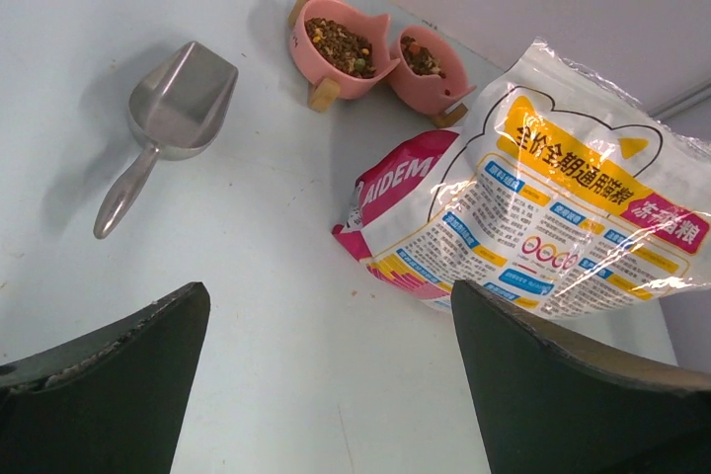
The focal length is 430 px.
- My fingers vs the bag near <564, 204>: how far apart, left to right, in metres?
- 0.186 metres to the right
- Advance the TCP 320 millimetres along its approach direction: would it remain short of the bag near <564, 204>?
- no
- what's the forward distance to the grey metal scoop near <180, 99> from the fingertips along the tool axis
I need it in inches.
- 11.4 inches
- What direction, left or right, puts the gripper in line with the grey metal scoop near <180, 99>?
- left
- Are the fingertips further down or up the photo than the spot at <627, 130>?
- down
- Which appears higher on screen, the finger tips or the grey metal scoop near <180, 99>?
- the grey metal scoop near <180, 99>
